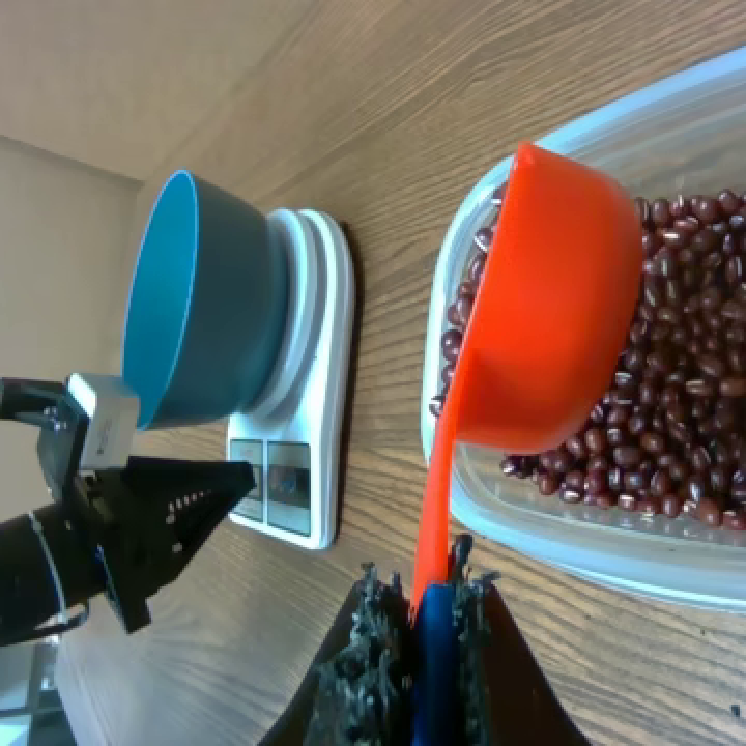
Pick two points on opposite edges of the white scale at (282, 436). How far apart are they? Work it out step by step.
Real size ≈ 21.0 cm
Edges: (276, 537), (303, 210)
Size in pixels = sqrt((303 - 276)^2 + (537 - 210)^2) = 328 px
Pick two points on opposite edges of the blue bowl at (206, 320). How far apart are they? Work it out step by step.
Real size ≈ 13.8 cm
Edges: (188, 424), (226, 193)
Size in pixels = sqrt((226 - 188)^2 + (424 - 193)^2) = 234 px
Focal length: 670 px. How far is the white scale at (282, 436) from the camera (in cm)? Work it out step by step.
Distance = focal length * real size / size in pixels = 670 * 21.0 / 328 = 42.9 cm
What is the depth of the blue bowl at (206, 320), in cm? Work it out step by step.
Distance = focal length * real size / size in pixels = 670 * 13.8 / 234 = 39.5 cm
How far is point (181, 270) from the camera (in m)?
0.495
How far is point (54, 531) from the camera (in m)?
0.338
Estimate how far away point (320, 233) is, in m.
0.425
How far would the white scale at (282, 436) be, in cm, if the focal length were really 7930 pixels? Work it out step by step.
Distance = focal length * real size / size in pixels = 7930 * 21.0 / 328 = 507.7 cm
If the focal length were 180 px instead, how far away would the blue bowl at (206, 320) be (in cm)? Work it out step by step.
Distance = focal length * real size / size in pixels = 180 * 13.8 / 234 = 10.6 cm
